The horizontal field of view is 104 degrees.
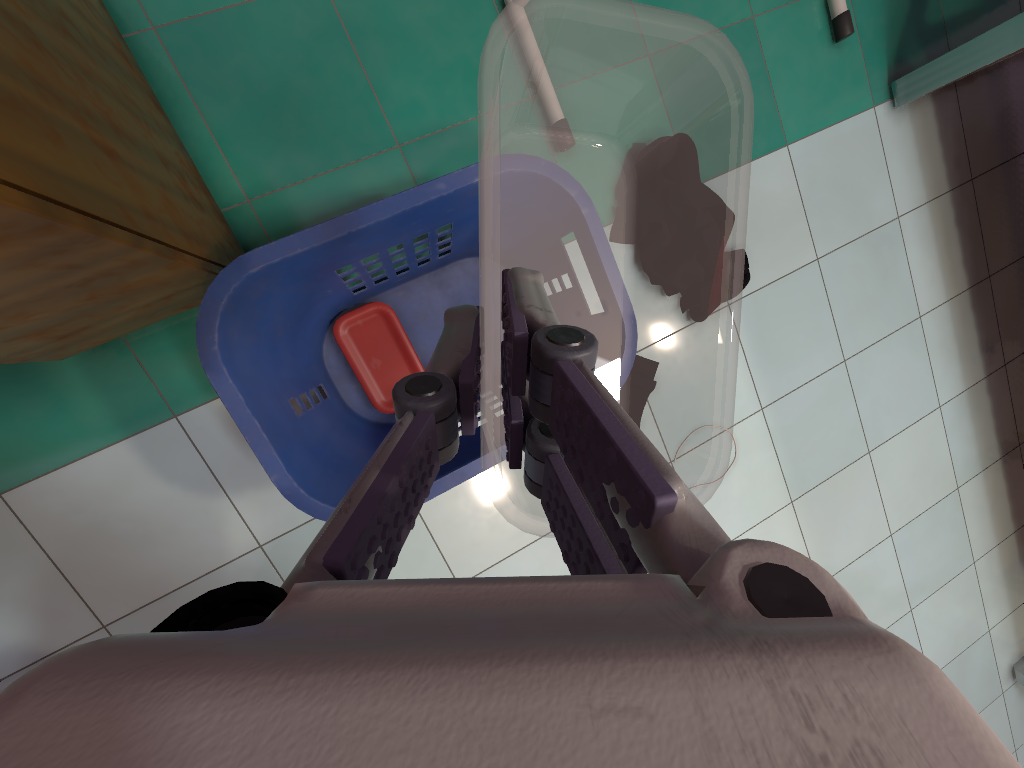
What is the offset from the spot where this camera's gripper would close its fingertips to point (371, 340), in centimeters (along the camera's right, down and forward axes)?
(-21.0, -5.7, 48.8)

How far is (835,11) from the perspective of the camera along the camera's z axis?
763mm

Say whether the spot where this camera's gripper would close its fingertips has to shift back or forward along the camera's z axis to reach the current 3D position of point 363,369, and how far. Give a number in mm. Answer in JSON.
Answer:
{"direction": "forward", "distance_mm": 491}

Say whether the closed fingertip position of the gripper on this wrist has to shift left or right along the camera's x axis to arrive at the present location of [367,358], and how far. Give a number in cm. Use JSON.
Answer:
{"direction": "left", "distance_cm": 21.7}

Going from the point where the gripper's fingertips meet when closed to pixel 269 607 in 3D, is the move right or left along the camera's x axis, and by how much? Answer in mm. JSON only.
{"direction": "left", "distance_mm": 25}

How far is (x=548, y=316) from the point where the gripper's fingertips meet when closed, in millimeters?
34

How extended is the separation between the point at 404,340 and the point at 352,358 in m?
0.082

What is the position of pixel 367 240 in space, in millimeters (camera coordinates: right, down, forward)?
(-163, -162, 452)

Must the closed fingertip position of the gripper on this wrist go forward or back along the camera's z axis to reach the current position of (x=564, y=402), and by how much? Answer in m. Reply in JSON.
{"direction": "back", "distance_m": 0.050}

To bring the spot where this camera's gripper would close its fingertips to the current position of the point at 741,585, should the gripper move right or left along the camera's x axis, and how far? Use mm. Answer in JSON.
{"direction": "right", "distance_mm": 30}

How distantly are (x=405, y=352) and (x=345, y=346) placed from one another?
8.8 centimetres

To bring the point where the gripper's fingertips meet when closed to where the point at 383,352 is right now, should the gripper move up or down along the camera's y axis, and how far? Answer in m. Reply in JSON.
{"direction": "up", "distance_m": 0.039}

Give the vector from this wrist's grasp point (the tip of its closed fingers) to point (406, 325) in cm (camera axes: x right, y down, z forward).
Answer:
(-16.4, -8.4, 51.7)

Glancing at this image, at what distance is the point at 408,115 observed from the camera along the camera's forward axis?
2.029 ft

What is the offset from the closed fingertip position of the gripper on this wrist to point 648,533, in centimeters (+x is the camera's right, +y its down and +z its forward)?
(2.5, 3.1, -7.5)

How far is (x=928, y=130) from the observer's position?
34.16 inches

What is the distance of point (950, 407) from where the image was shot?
976mm

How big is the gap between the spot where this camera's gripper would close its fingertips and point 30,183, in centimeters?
32.0

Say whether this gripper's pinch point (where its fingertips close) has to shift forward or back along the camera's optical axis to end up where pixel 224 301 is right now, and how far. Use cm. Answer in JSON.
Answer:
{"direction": "forward", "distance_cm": 26.7}

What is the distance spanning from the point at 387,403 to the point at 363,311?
147mm
